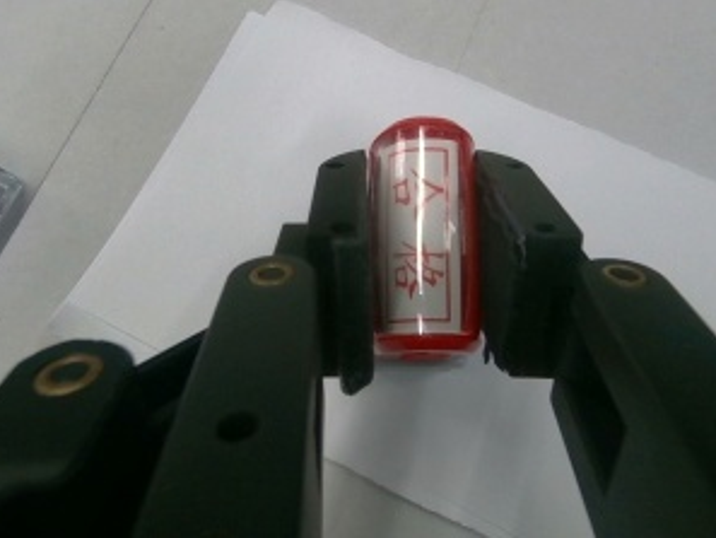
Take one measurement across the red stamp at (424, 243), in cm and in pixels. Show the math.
Actual span ≈ 4.8 cm
Edges: (419, 116), (429, 358)
Span in the image = sqrt((429 - 419)^2 + (358 - 116)^2) = 242 px
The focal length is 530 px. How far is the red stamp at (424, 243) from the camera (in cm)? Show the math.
Distance = focal length * actual span / span in the image = 530 * 4.8 / 242 = 10.5 cm
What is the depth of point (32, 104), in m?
0.145
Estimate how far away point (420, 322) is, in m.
0.097
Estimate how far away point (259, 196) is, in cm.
13.7
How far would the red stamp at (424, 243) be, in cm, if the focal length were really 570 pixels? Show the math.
Distance = focal length * actual span / span in the image = 570 * 4.8 / 242 = 11.3 cm
